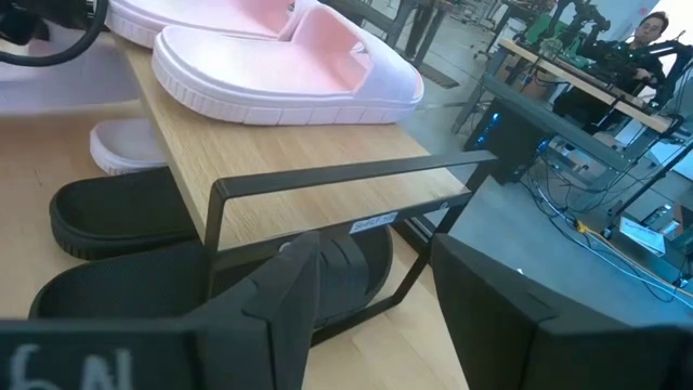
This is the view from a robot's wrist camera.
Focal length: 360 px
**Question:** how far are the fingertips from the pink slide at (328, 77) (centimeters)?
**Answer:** 20.3 centimeters

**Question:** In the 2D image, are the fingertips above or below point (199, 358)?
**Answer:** Above

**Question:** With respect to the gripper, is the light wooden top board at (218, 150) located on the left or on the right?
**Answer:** Left

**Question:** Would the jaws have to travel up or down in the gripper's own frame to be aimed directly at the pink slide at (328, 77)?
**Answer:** Up

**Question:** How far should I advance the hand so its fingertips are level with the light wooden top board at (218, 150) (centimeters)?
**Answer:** 10.3 centimeters

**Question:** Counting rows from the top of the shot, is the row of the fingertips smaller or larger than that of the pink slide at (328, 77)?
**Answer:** Larger

